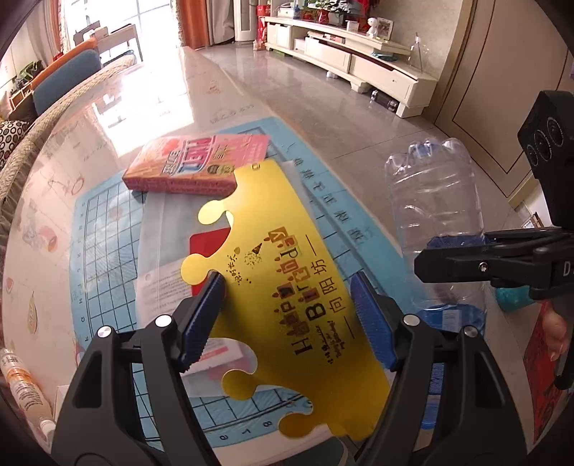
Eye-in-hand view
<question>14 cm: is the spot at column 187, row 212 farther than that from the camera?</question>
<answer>yes</answer>
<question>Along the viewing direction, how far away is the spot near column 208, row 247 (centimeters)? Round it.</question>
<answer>20 cm</answer>
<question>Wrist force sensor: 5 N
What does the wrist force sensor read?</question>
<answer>The wrist force sensor reads 5 N.</answer>
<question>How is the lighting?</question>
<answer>Bright, with glare on the tabletop.</answer>
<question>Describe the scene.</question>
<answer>A black gripper reaches over a glossy table, where a flat yellow cutout with dark printing lies near a pinkish box and a blue grid mat. A clear plastic bottle is at the right. Behind the table are a tiled floor, a white cabinet and some seating.</answer>
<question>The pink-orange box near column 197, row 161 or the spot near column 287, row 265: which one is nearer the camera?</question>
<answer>the spot near column 287, row 265</answer>
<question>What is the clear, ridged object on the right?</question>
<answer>It looks like a clear plastic bottle.</answer>
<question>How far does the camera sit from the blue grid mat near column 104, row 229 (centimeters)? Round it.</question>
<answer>20 cm</answer>
